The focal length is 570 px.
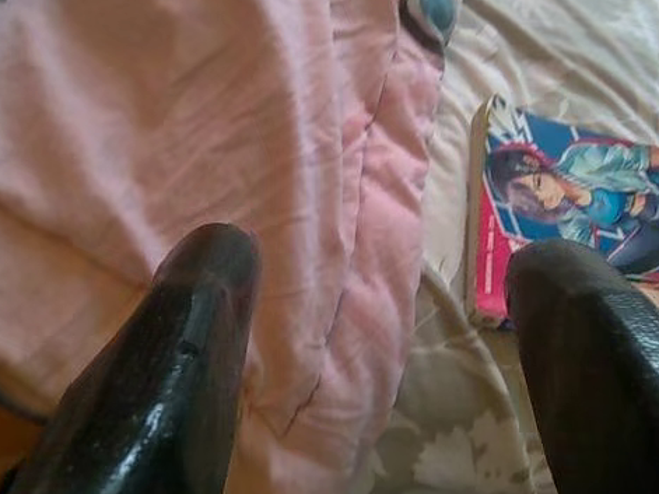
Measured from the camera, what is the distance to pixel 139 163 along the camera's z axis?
9.00 inches

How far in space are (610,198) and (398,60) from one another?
14.9cm

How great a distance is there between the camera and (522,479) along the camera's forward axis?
0.28m

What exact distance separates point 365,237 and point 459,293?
0.06 metres

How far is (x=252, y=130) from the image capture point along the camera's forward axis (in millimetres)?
236

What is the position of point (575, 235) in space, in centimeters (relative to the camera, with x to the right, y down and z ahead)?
(13.6, -0.6, 30.9)

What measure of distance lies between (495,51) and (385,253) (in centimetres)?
19.0

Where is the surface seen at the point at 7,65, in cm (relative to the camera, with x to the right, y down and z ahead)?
(-12.7, -7.2, 22.4)

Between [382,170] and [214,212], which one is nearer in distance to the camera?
[214,212]

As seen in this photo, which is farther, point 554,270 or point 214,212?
point 214,212

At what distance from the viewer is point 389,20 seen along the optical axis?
303 millimetres

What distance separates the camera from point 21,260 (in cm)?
21.0

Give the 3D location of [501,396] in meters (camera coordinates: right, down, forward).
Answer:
(0.084, 0.073, 0.275)

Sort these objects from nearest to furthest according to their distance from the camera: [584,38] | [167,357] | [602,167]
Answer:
[167,357], [602,167], [584,38]

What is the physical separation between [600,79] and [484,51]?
87 mm

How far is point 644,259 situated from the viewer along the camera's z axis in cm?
31.2

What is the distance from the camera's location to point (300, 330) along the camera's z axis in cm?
23.5

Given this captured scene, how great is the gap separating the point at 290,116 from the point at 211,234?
0.502 feet

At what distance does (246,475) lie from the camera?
0.24m

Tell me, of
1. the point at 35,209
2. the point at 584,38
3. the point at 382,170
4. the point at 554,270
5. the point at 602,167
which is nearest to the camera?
the point at 554,270

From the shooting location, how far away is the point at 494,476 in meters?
0.28

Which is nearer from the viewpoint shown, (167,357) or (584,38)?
(167,357)

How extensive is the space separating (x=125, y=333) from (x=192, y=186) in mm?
169
